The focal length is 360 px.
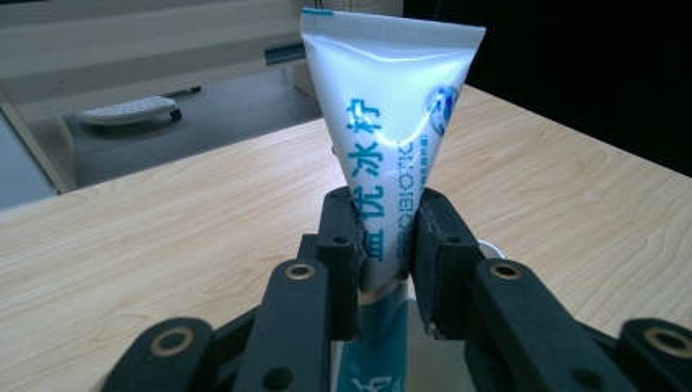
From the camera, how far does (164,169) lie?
1.225ft

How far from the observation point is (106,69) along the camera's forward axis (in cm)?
112.5

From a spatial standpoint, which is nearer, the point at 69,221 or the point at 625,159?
the point at 69,221

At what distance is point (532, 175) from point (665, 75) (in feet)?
1.607

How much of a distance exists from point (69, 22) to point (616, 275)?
137.6cm

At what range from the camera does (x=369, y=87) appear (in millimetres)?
84

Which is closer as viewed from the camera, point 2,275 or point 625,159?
point 2,275

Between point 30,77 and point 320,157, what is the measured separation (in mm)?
1152

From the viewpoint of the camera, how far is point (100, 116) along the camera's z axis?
163.1 cm

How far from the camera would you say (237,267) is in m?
0.269

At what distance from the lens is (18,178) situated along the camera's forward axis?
3.693 feet

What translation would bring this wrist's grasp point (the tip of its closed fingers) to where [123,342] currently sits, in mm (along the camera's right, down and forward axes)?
(-151, 85, 109)

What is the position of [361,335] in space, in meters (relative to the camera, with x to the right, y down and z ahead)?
(0.004, 0.036, 0.092)

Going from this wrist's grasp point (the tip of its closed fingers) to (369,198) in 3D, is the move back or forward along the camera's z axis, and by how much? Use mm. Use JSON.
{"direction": "back", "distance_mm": 24}

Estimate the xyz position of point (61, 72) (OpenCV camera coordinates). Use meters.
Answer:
(-0.867, -0.376, 1.068)

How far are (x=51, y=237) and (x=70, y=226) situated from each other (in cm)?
1.6

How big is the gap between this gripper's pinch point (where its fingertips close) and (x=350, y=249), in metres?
0.039

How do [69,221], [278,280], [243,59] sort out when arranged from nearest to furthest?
[278,280], [69,221], [243,59]

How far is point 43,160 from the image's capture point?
1144 mm

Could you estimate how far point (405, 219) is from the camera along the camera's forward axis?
9.1cm

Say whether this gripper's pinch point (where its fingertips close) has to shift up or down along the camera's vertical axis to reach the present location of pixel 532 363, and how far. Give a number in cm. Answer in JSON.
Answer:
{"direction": "down", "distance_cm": 1.6}

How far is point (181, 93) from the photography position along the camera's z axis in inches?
81.40

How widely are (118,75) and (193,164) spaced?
1032 millimetres

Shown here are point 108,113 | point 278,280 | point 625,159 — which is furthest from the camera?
point 108,113

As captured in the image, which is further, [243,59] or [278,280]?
[243,59]

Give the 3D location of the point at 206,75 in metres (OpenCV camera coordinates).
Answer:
(-0.514, -0.442, 1.298)

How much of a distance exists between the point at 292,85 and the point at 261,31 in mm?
844
